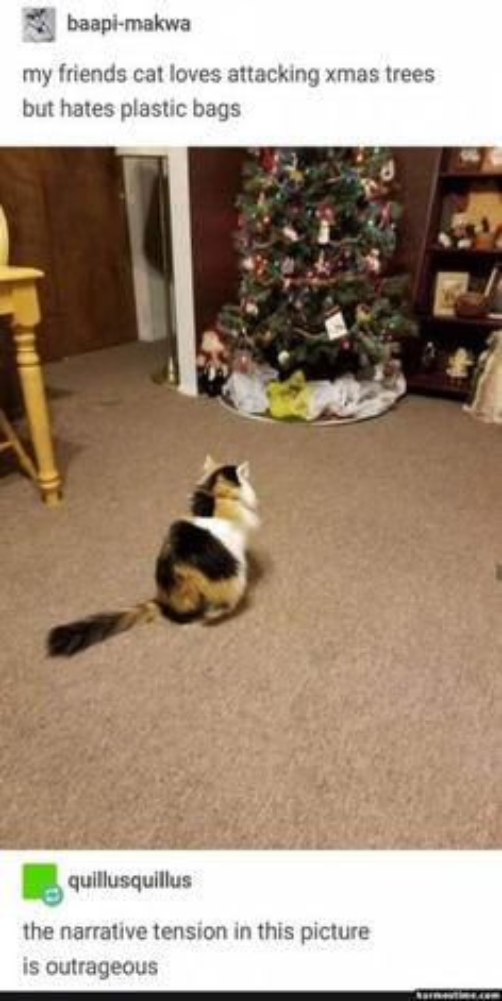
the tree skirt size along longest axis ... 1.00 m
